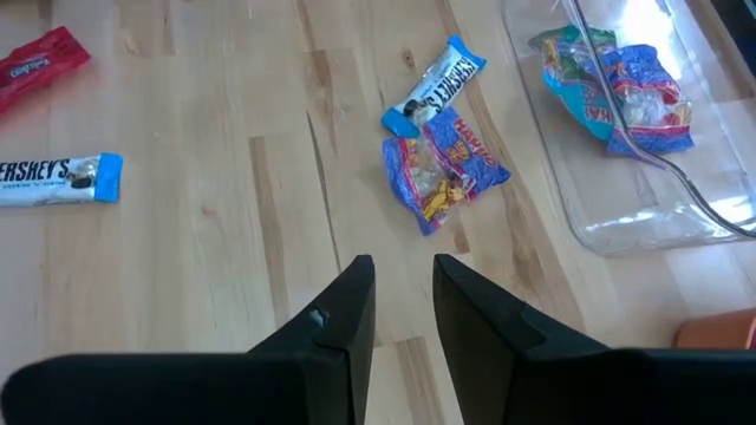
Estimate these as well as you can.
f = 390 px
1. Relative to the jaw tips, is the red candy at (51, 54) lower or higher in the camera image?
higher
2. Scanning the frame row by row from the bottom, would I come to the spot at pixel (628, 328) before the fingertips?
yes
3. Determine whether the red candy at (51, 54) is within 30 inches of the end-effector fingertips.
yes
